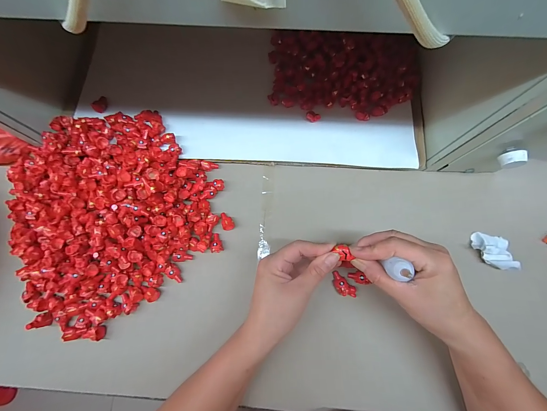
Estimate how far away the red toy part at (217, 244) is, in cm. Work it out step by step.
Opposite edges: (216, 233), (216, 252)
Real span ≈ 2.7 cm
Span in the image = 252 - 233 = 19 px
Focal length ≈ 240 px
Distance = focal length * real span / span in the image = 240 * 2.7 / 19 = 34.1 cm
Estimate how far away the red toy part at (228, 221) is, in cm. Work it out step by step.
Opposite edges: (225, 213), (225, 230)
Real span ≈ 2.5 cm
Span in the image = 230 - 213 = 17 px
Distance = focal length * real span / span in the image = 240 * 2.5 / 17 = 35.3 cm
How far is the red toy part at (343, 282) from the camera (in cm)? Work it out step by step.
Opposite edges: (332, 274), (356, 296)
Real span ≈ 4.2 cm
Span in the image = sqrt((356 - 332)^2 + (296 - 274)^2) = 33 px
Distance = focal length * real span / span in the image = 240 * 4.2 / 33 = 30.5 cm
